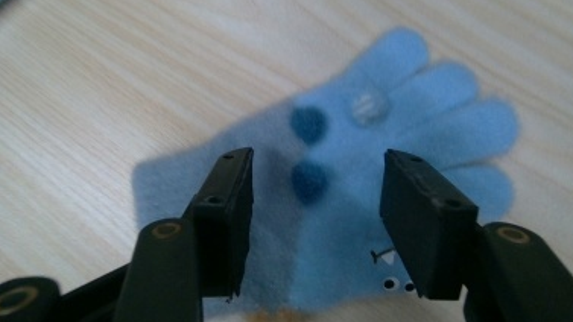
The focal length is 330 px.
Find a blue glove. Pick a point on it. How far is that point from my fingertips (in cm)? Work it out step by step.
Where the fingertips would meet: at (311, 174), depth ≈ 11.2 cm
Blue glove: at (400, 104), depth ≈ 12.1 cm
Ahead = object depth - fingertip depth = 12.1 - 11.2 = 0.9 cm
Right of the fingertips ≈ 3.4 cm
Down from the fingertips ≈ -2.5 cm
Straight-line distance = sqrt(ahead^2 + right^2 + down^2) = sqrt(0.9^2 + 3.4^2 + (-2.5)^2) = 4.3 cm
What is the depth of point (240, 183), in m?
0.082
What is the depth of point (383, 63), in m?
0.124
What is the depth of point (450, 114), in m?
0.120
